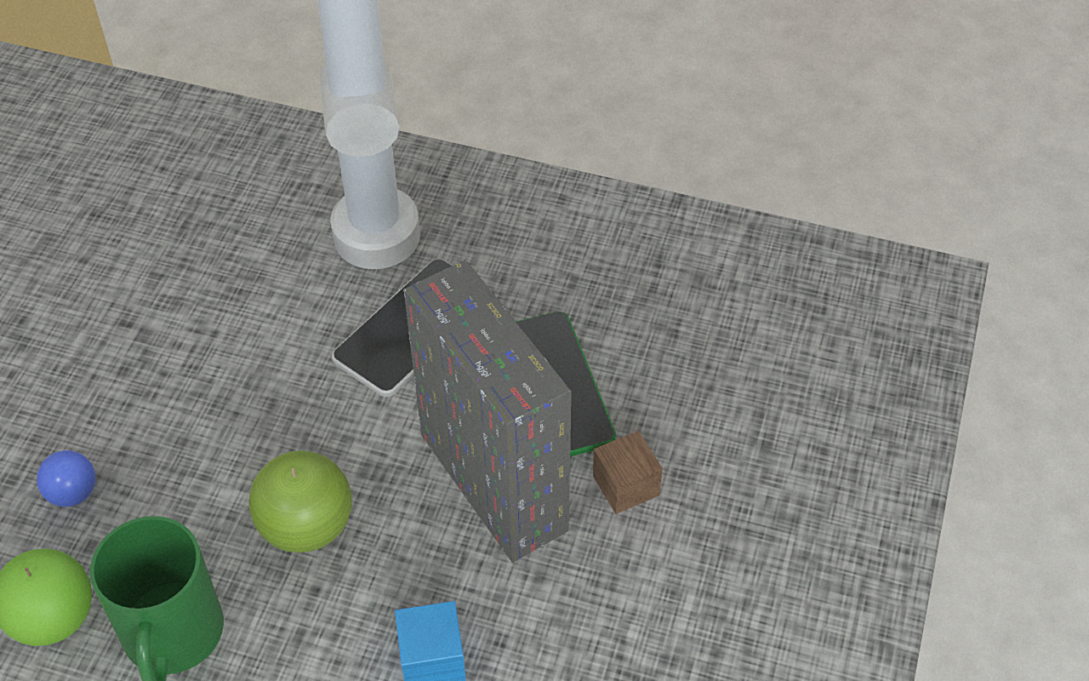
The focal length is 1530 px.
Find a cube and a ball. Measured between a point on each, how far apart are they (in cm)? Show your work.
Cube: pixel (627, 472), depth ≈ 126.8 cm
Ball: pixel (65, 478), depth ≈ 126.5 cm
Offset in the image plane ≈ 46.4 cm
Depth offset = 126.8 - 126.5 = 0.3 cm
Total distance = √(offset in the image plane² + depth offset²) = √(46.4² + 0.3²) = 46.4 cm
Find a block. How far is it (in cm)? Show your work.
Position in the image: (430, 643)
Edges: (399, 648), (460, 640)
Apparent size = √((460 - 399)² + (648 - 640)²) = 62 px
Actual size ≈ 4.7 cm
Distance = focal length · actual size / apparent size = 1530 · 4.7 / 62 = 116.0 cm
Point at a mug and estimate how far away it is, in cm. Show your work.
Position in the image: (150, 579)
Edges: (125, 522), (194, 666)
Apparent size = √((194 - 125)² + (666 - 522)²) = 160 px
Actual size ≈ 12.8 cm
Distance = focal length · actual size / apparent size = 1530 · 12.8 / 160 = 122.4 cm
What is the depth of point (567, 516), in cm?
126.1
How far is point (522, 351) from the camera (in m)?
1.144
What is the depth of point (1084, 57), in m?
2.841
